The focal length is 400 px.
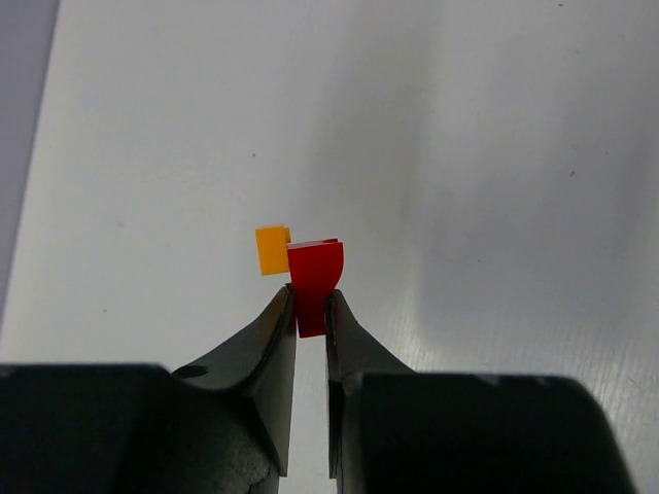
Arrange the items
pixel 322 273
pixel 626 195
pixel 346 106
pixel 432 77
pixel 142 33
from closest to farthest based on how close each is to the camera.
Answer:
pixel 322 273
pixel 626 195
pixel 432 77
pixel 346 106
pixel 142 33

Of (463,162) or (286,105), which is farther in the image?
(286,105)

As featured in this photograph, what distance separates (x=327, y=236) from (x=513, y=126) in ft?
0.461

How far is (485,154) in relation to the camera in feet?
0.839

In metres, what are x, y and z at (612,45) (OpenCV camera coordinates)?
(0.167, -0.120, 0.234)

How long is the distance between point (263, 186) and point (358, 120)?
8.8cm

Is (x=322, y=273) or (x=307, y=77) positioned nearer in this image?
(x=322, y=273)

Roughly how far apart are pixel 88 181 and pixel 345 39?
27.0 cm

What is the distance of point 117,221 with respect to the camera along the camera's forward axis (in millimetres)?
364

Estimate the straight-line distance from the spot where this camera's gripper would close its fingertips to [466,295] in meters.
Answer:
0.142

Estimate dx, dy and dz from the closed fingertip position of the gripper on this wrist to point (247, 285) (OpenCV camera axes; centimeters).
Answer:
(-5.6, 1.0, 16.3)

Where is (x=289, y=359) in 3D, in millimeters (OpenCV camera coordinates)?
(-11, 32, 119)

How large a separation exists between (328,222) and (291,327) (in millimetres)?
175

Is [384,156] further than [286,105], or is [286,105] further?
[286,105]

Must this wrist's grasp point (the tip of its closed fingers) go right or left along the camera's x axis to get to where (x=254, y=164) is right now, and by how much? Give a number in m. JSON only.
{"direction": "left", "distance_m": 0.051}

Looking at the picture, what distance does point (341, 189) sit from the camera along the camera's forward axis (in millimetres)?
289

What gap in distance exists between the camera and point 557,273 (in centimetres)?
23.8

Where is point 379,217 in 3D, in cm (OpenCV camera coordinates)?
(3.5, -2.2, 27.8)

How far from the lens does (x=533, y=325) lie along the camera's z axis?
0.241m

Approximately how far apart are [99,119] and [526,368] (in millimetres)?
412

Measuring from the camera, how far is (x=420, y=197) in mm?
269

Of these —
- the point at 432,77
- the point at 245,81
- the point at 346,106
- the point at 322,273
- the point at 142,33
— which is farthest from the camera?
the point at 142,33

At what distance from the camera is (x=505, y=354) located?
24.6 cm

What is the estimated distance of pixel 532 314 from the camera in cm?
24.1

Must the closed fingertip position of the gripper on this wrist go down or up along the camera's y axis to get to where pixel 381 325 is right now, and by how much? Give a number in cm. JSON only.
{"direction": "down", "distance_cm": 3.4}

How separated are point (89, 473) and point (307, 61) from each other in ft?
1.043

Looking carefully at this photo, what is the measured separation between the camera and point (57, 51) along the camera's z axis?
403 millimetres
